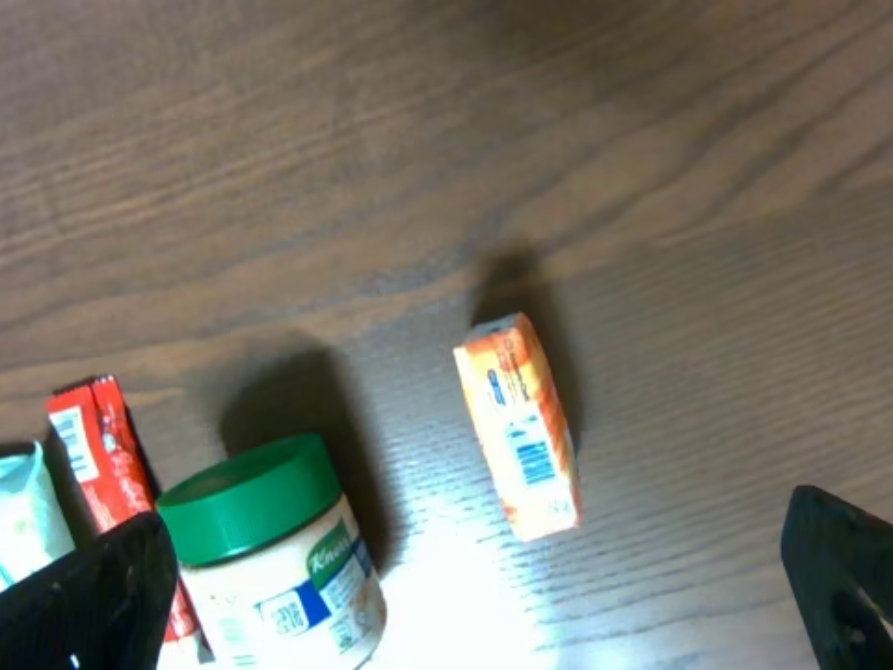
The jar seen at (276,568) is located 14.0 cm from the end effector's fingertips.
In this image, the orange box seen at (512,399) sits on the gripper's right.
From the fingertips, the distance to the slim red stick packet seen at (86,408) comes to 24.2 cm.
In the pointing direction, the distance still to close between the jaws and the orange box seen at (512,399) is 10.7 cm.
